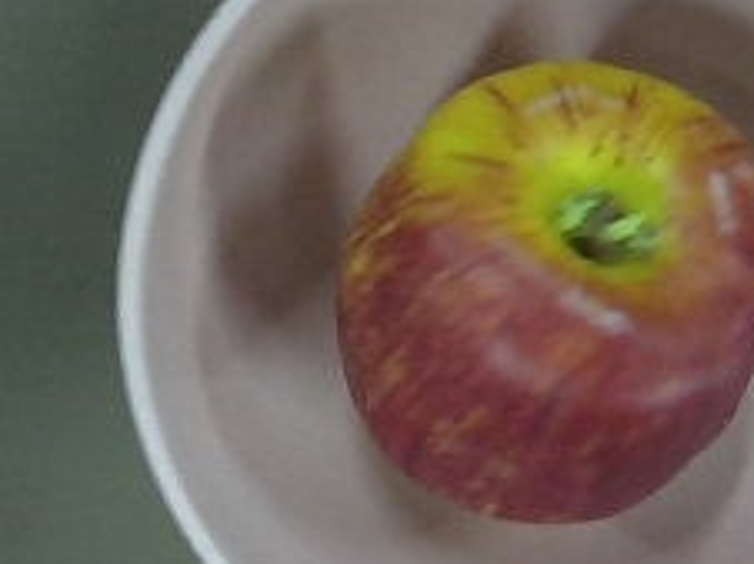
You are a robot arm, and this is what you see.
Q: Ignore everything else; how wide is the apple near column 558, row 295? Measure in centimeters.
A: about 6.9 cm
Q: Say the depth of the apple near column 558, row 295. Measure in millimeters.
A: about 243 mm
